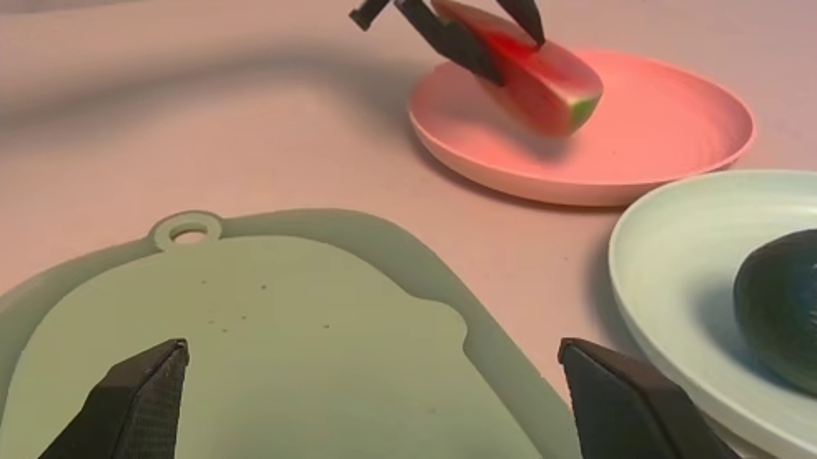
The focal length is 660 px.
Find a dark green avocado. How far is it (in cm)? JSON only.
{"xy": [799, 283], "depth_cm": 22.3}
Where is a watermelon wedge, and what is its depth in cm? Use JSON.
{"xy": [551, 92], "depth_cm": 34.4}
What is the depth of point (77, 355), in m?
0.26
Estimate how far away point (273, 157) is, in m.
0.40
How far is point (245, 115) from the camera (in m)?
0.44
